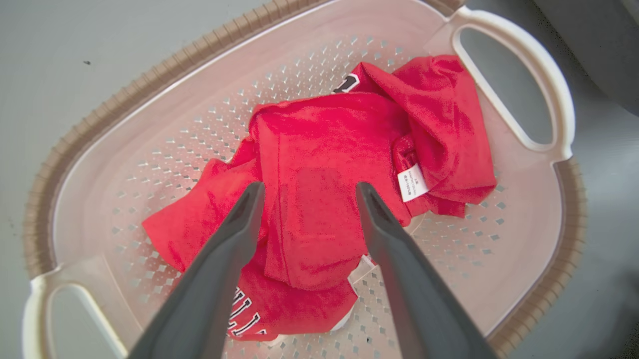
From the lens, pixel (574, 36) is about 27 cm away.
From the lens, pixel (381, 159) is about 20 cm away.
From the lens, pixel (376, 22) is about 19 cm away.
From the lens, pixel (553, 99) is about 13 cm away.
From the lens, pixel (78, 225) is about 15 cm away.
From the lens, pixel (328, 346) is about 19 cm away.
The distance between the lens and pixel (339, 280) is 19 cm.
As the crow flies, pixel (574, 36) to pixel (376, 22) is 28 cm.
